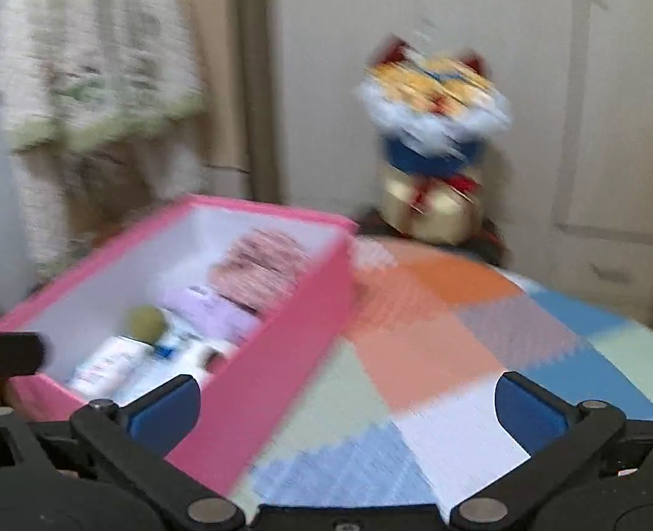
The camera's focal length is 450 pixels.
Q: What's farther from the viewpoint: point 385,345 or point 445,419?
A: For point 385,345 versus point 445,419, the deeper object is point 385,345.
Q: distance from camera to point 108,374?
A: The depth of point 108,374 is 38.5 cm.
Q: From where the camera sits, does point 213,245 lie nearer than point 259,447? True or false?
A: false
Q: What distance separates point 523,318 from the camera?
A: Relative to the camera, point 523,318 sits at a depth of 48.2 cm.
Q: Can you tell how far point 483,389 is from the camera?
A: The distance between the lens and point 483,389 is 38.5 cm.
